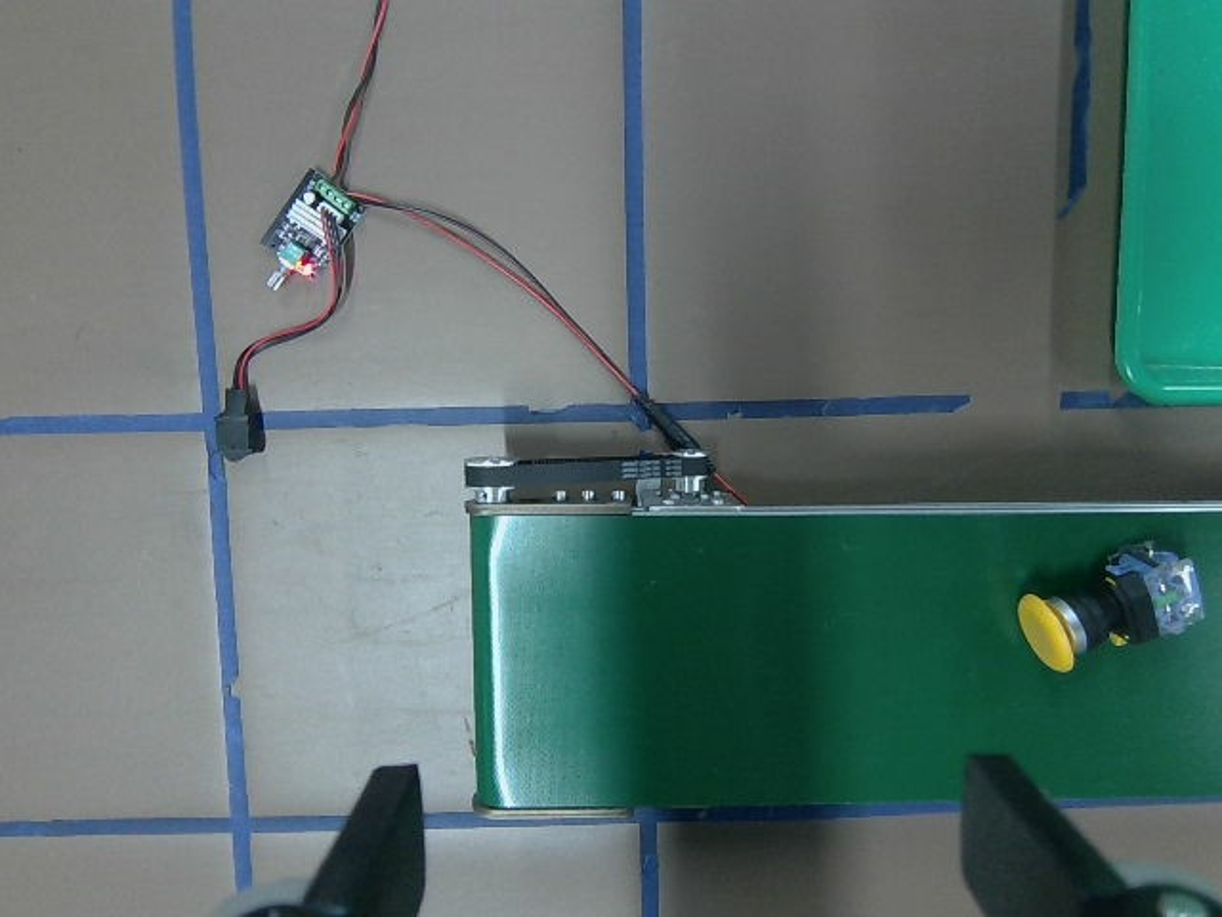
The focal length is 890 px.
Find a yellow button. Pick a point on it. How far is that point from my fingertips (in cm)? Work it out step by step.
Where the fingertips would meet: pixel (684, 779), depth: about 16.0 cm
Yellow button: pixel (1045, 631), depth: about 43.0 cm
Forward = object depth - fingertip depth = 43.0 - 16.0 = 27.0 cm
Right of the fingertips: about 19.6 cm
Down from the fingertips: about 2.5 cm
Distance = sqrt(forward^2 + right^2 + down^2) = sqrt(27.0^2 + 19.6^2 + 2.5^2) = 33.5 cm
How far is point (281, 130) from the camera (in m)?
0.48
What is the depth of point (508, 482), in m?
0.43
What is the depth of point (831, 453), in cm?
50.3
